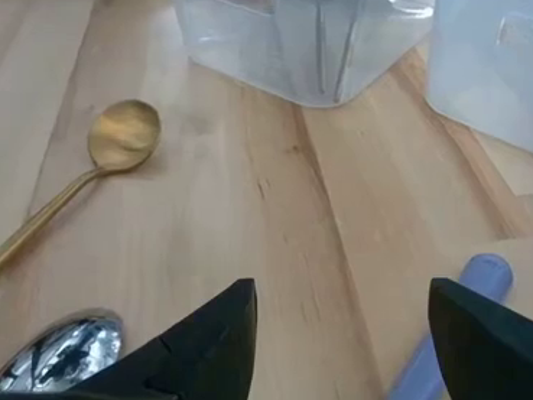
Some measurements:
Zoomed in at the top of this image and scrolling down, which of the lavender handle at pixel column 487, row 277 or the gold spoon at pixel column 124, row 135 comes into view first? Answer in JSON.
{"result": "the gold spoon"}

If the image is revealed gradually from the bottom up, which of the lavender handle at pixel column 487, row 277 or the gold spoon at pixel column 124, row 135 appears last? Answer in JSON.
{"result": "the gold spoon"}

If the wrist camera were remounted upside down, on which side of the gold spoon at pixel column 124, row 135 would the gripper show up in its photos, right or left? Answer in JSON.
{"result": "left"}

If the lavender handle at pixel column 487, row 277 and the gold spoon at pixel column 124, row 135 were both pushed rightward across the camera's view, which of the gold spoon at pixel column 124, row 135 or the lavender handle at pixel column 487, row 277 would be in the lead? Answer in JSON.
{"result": "the lavender handle"}

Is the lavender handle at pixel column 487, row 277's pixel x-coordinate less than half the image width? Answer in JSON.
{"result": "no"}

